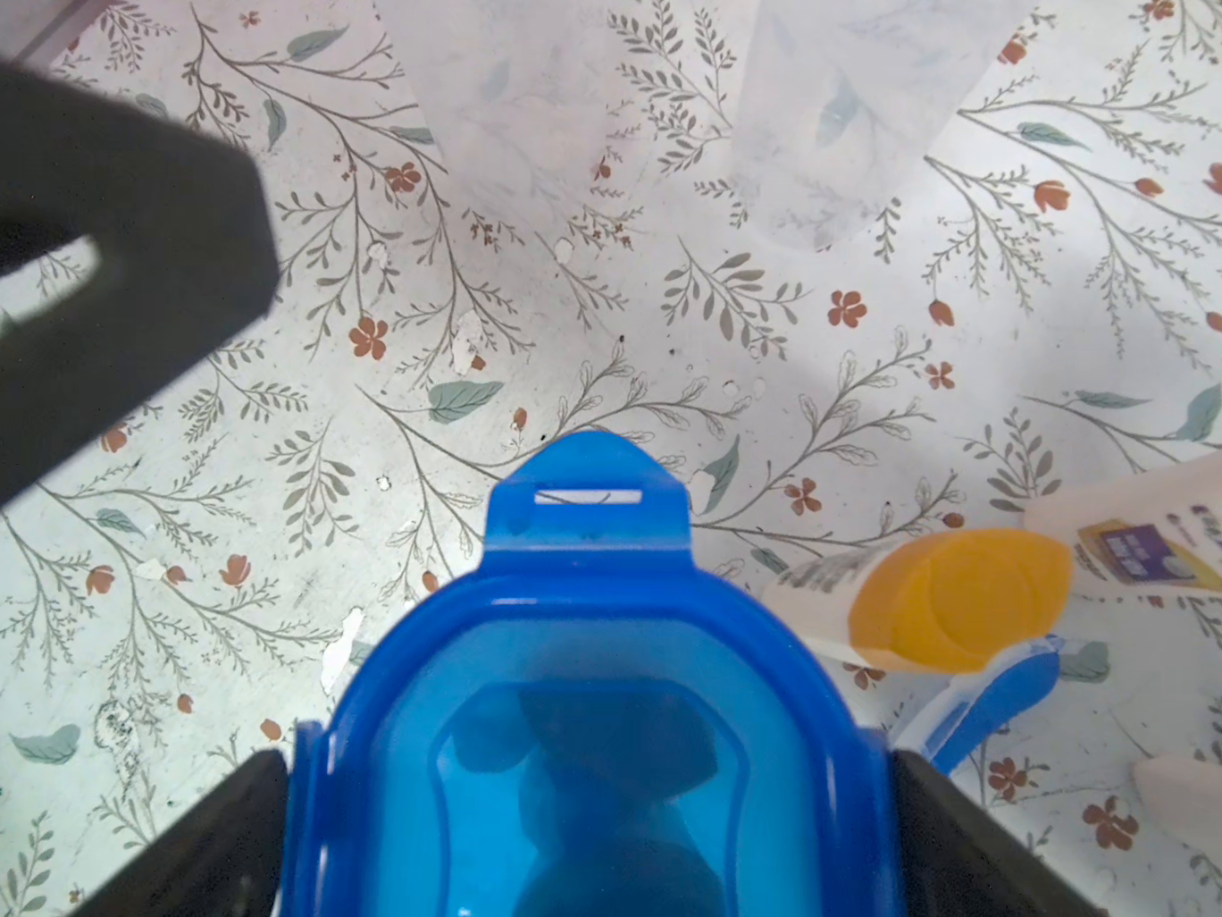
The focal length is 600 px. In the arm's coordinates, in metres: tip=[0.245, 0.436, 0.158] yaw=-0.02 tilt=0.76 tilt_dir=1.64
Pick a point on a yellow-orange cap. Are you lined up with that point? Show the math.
Yellow-orange cap: at (965, 594)
Going straight down, the gripper lands at: (617, 701)
Gap right in the picture: about 0.071 m
Gap up in the picture: about 0.030 m
Picture right, in the arm's axes = (cos(yaw), sin(yaw)) = (cos(-0.02), sin(-0.02)) = (1.000, -0.020)
Picture up, in the arm's axes = (-sin(yaw), cos(yaw)) = (0.020, 1.000)
Move = gap right * picture right + gap up * picture up = 0.071 * (1.000, -0.020) + 0.030 * (0.020, 1.000) = (0.072, 0.029) m
Goal = tip + move = (0.245, 0.436) + (0.072, 0.029) = (0.317, 0.465) m
Distance to move = sqrt(0.072^2 + 0.029^2) = 0.078 m
Lined up (within 0.02 m)? 0.078 >= 0.02, so no
